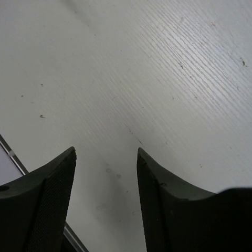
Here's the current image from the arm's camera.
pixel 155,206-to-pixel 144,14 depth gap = 15 centimetres
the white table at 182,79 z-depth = 23 centimetres
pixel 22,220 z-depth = 6 centimetres
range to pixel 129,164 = 26 centimetres
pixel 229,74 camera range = 22 centimetres
